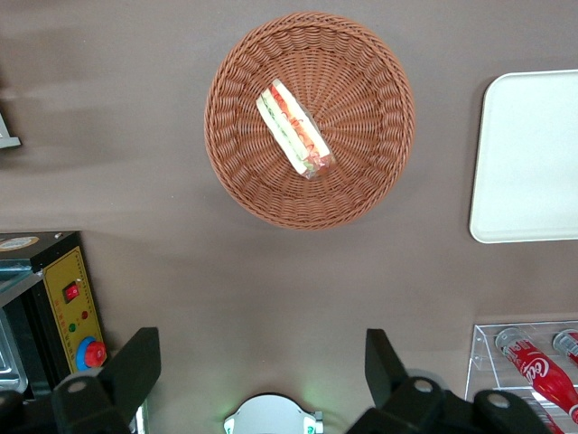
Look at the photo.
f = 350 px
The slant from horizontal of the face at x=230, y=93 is 61°.
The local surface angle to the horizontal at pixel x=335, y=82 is 6°.
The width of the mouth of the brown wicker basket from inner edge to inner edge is 274 millimetres.
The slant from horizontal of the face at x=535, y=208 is 0°.
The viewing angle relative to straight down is 18°.
